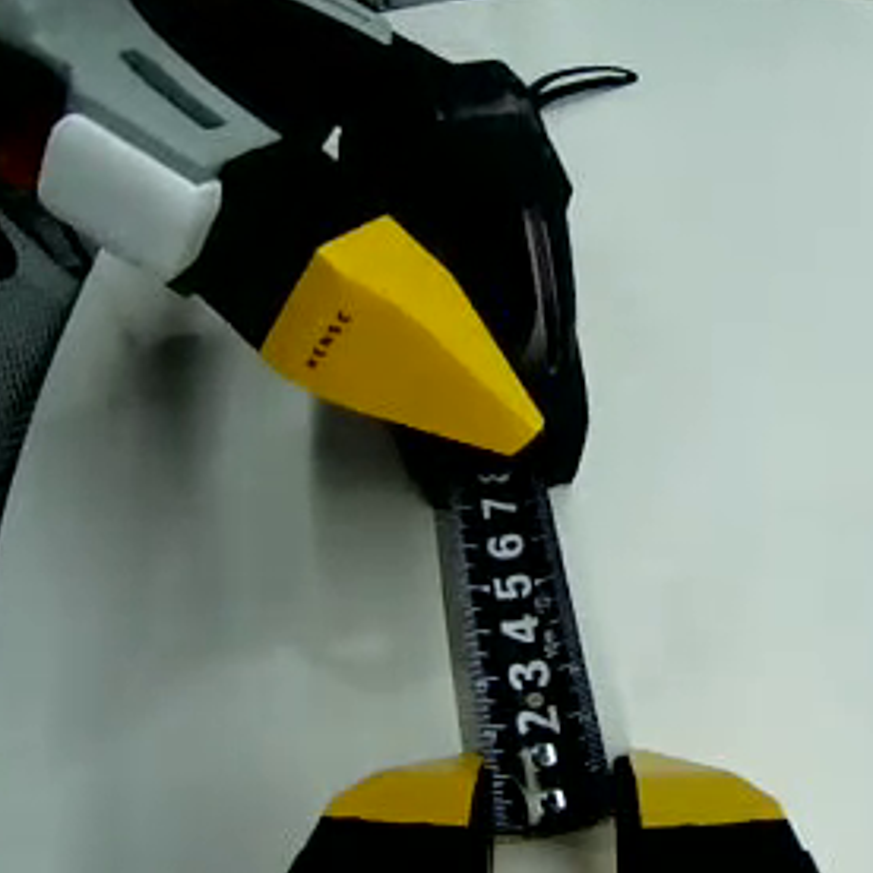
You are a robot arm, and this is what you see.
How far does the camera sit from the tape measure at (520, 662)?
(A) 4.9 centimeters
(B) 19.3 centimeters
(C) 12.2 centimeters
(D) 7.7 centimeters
(C) 12.2 centimeters
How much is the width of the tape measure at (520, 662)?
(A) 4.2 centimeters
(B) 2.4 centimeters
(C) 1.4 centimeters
(B) 2.4 centimeters
